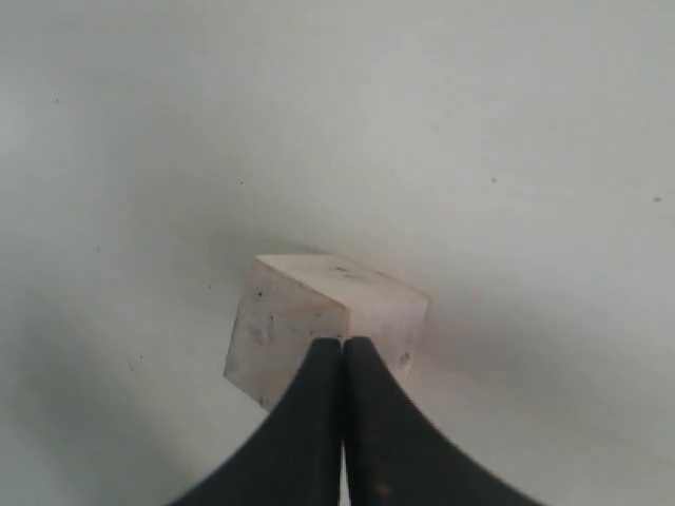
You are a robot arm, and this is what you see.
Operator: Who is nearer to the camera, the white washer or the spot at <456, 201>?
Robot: Not in this picture.
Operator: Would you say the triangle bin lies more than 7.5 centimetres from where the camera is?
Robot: Not found.
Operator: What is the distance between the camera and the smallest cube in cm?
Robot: 12.9 centimetres.
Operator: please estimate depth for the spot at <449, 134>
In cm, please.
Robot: 15.6 centimetres.
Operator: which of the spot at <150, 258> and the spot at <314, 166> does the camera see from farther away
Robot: The spot at <150, 258>.
